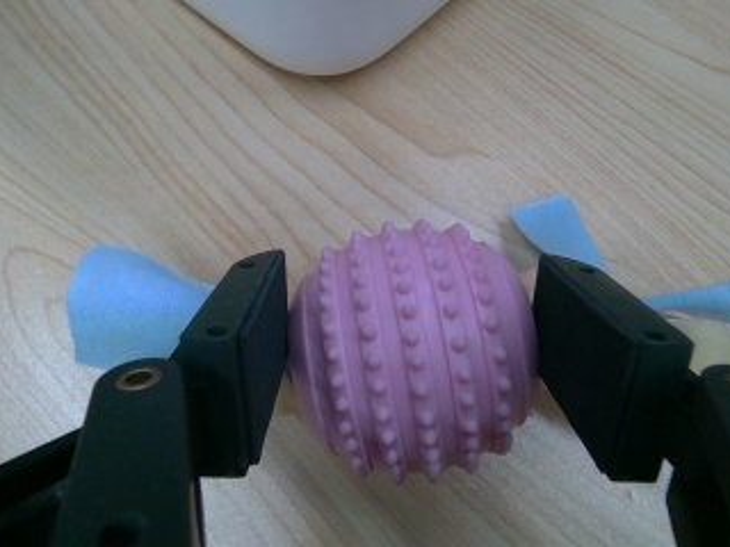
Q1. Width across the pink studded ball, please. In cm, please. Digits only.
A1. 4.5

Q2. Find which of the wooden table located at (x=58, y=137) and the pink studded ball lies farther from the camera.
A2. wooden table

